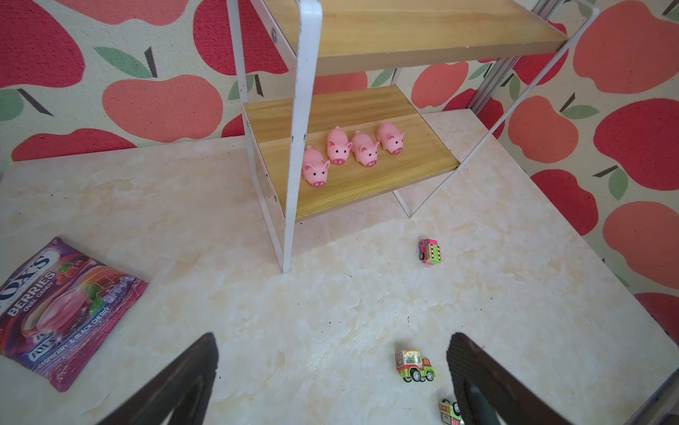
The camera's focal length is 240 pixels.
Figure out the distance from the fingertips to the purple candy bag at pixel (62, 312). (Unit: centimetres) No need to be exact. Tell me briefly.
Something like 40 cm.
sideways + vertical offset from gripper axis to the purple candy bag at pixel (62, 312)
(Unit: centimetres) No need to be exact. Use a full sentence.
The gripper should go 34 cm to the left and 16 cm down.
